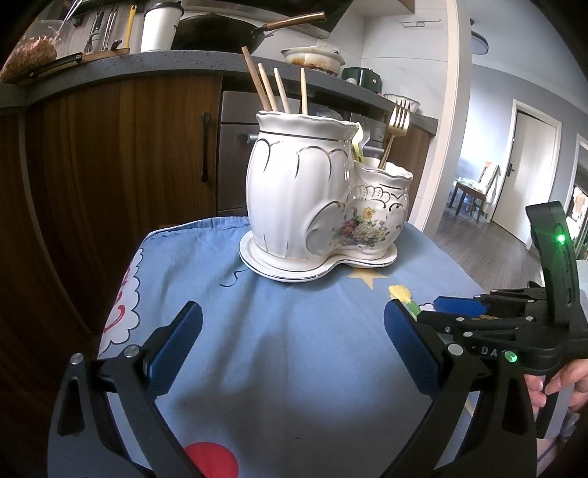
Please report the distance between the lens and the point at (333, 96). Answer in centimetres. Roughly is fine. 58 cm
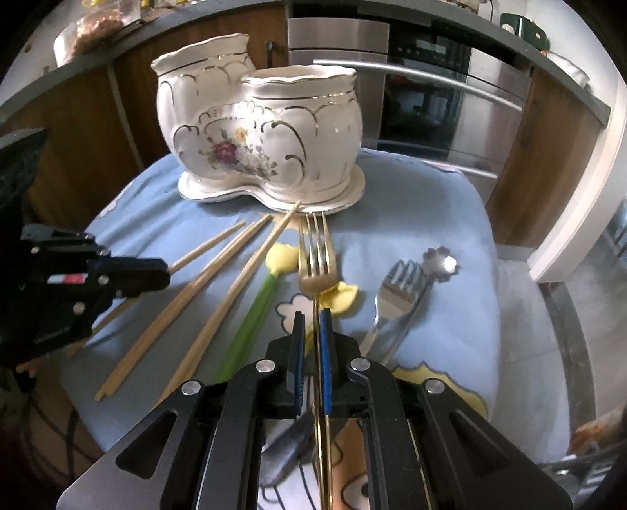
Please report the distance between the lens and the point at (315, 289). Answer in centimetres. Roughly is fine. 16 cm
